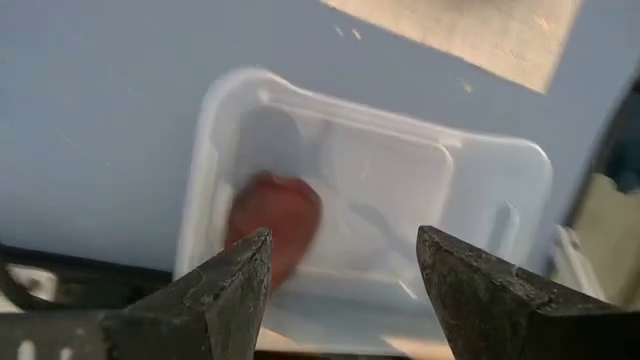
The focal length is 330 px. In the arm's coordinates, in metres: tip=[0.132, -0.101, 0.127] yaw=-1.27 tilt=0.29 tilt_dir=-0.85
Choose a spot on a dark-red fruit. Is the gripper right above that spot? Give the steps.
Dark-red fruit: at (275, 220)
Where the gripper would land: (300, 181)
Offset right in the picture: about -0.016 m
Offset up in the picture: about -0.019 m
Picture right, in the arm's axes = (cos(yaw), sin(yaw)) = (cos(-1.27), sin(-1.27)) = (0.296, -0.955)
Picture up, in the arm's axes = (-sin(yaw), cos(yaw)) = (0.955, 0.296)
Move = offset right * picture right + offset up * picture up = -0.016 * (0.296, -0.955) + (-0.019) * (0.955, 0.296) = (-0.023, 0.010) m
New position = tip + move = (0.132, -0.101) + (-0.023, 0.010) = (0.109, -0.091) m
Distance to move = sqrt((-0.023)^2 + 0.010^2) = 0.025 m
Lined up (within 0.02 m)? 0.025 >= 0.02, so no
